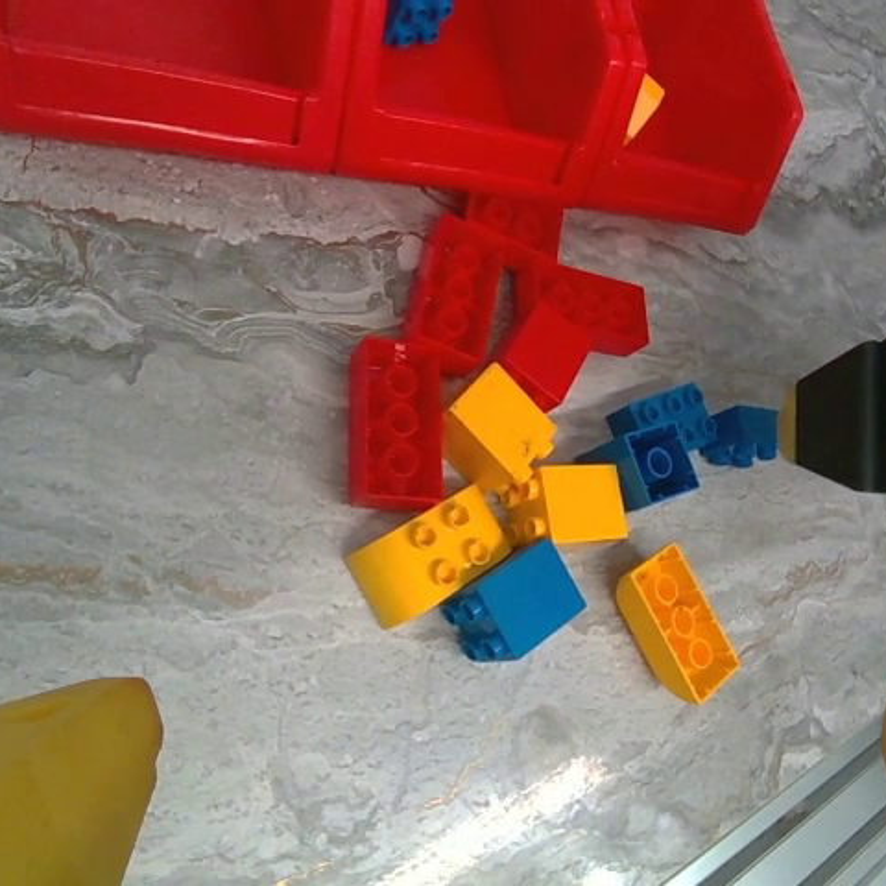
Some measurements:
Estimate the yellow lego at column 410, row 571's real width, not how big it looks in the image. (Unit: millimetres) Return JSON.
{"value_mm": 31}
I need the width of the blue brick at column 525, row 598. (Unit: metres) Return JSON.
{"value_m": 0.032}
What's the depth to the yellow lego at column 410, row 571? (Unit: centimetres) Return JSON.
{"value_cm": 26.6}
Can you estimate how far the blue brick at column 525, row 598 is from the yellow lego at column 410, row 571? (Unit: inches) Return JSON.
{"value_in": 1.7}
